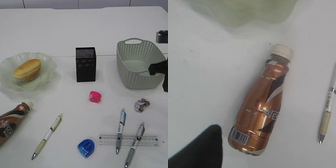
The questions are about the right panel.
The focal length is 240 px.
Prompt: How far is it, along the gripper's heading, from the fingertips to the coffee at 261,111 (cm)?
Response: About 19.2 cm.

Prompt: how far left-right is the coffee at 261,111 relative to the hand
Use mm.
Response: Left 25 mm.

